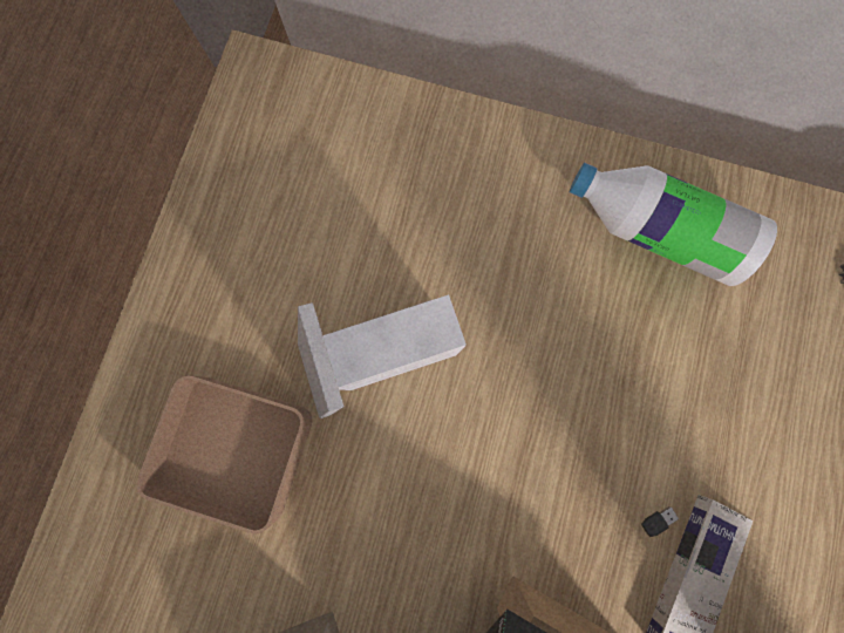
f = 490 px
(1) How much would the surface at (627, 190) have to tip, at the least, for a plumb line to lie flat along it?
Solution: 56 degrees
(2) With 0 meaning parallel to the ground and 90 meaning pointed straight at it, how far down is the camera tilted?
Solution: 81 degrees
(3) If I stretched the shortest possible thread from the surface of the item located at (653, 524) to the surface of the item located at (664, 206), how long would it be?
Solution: 21 cm
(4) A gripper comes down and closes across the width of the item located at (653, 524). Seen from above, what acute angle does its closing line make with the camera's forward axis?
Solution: 30 degrees
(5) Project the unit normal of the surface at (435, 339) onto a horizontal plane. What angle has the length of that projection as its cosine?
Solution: 90 degrees
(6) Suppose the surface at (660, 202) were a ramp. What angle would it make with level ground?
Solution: 14 degrees
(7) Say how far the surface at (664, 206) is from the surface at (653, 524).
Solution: 28 cm
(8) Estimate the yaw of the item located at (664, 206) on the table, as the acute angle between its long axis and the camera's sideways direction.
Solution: 25 degrees
